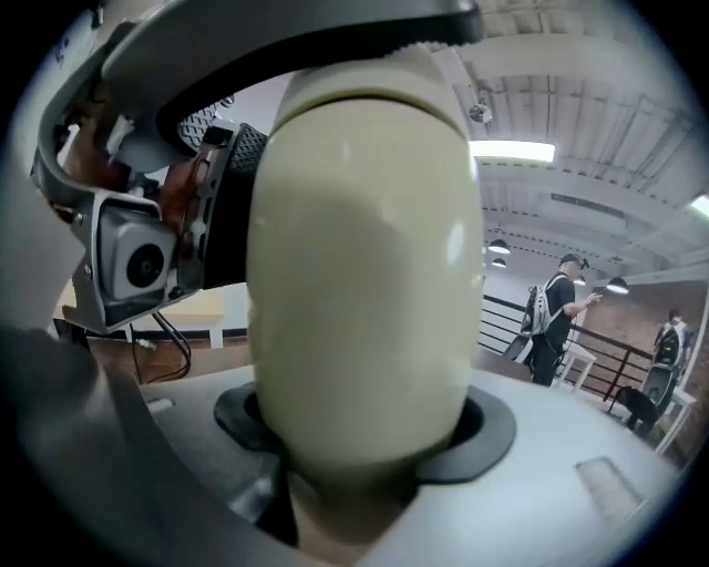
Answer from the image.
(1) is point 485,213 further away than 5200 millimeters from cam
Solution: No.
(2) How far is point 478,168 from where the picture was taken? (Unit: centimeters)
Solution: The depth is 190.8 centimeters.
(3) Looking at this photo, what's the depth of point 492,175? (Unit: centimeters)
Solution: Maybe 178.1 centimeters.
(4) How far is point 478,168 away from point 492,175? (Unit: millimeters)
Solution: Around 247 millimeters, point to point.
